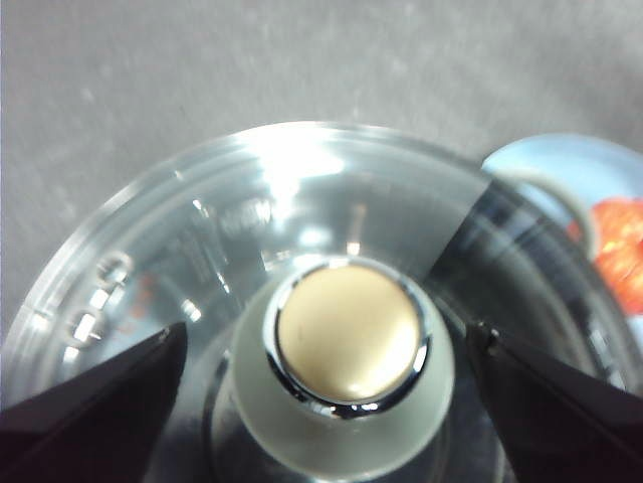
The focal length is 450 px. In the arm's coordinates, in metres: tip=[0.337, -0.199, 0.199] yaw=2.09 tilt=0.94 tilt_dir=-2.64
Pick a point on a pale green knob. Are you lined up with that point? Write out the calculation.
Pale green knob: at (349, 341)
Going straight down, the gripper lands at: (328, 334)
Gap right in the image: about 0.005 m
Gap up in the image: about -0.005 m
Image right, in the arm's axes = (cos(yaw), sin(yaw)) = (cos(2.09), sin(2.09)) = (-0.496, 0.868)
Image up, in the arm's axes = (-sin(yaw), cos(yaw)) = (-0.868, -0.496)
Move = gap right * image right + gap up * image up = 0.005 * (-0.496, 0.868) + (-0.005) * (-0.868, -0.496) = (0.002, 0.007) m
Goal = tip + move = (0.337, -0.199) + (0.002, 0.007) = (0.339, -0.192) m
Length of the move = sqrt(0.002^2 + 0.007^2) = 0.007 m
Lined up (within 0.02 m)? 0.007 < 0.02, so yes
